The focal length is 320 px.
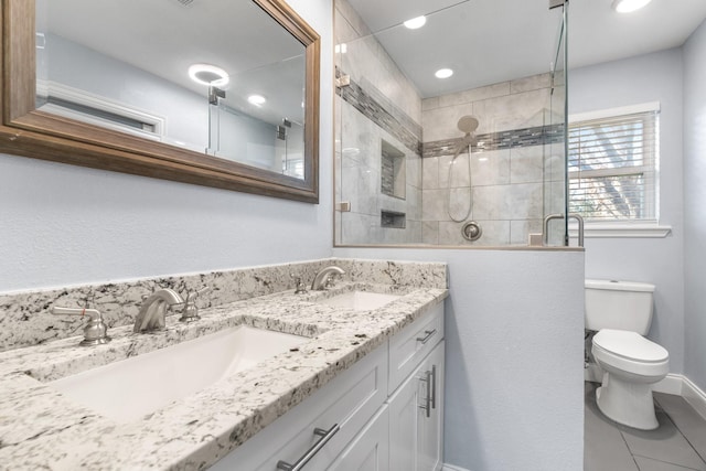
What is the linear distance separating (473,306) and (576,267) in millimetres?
402

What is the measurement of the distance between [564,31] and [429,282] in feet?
4.38

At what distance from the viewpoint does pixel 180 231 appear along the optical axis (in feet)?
3.01

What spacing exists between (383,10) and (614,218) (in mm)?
2177

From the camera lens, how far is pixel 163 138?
862 millimetres

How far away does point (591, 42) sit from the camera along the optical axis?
215cm

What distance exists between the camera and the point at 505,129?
2.32 metres

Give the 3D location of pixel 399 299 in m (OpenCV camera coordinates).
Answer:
(0.17, 0.23, 1.14)

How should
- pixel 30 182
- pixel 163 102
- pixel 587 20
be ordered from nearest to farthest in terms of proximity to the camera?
pixel 30 182 → pixel 163 102 → pixel 587 20

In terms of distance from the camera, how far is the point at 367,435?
2.44 ft

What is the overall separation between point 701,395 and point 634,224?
3.66 ft

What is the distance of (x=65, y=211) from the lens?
69 cm

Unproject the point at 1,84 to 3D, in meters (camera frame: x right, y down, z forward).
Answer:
(-0.67, -0.29, 0.60)

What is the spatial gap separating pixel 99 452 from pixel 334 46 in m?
1.84

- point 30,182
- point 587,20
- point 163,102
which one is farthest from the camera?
point 587,20

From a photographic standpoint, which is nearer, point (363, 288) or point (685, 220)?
point (363, 288)

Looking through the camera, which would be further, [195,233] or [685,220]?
[685,220]

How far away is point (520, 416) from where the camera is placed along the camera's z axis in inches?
50.1

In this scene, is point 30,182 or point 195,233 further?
point 195,233

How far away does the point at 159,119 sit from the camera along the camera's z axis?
0.86m

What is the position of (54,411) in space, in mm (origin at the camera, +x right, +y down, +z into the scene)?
(-390, 231, 412)

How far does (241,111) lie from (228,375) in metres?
0.86

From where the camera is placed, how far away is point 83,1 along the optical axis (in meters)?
0.72
